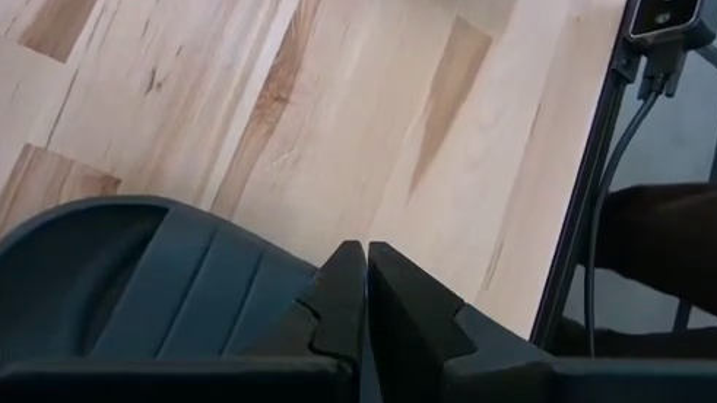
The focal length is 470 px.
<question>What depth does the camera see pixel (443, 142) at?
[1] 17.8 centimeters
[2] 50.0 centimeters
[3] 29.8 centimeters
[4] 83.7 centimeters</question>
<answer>3</answer>
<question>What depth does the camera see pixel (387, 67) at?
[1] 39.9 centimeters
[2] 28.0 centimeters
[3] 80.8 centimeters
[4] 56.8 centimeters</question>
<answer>2</answer>
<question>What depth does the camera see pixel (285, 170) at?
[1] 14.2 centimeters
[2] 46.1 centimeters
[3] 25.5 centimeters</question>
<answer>3</answer>
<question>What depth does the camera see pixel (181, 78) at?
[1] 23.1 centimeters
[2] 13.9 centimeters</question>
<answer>1</answer>
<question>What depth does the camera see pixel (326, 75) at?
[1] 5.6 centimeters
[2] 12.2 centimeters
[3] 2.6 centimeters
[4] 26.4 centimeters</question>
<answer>4</answer>
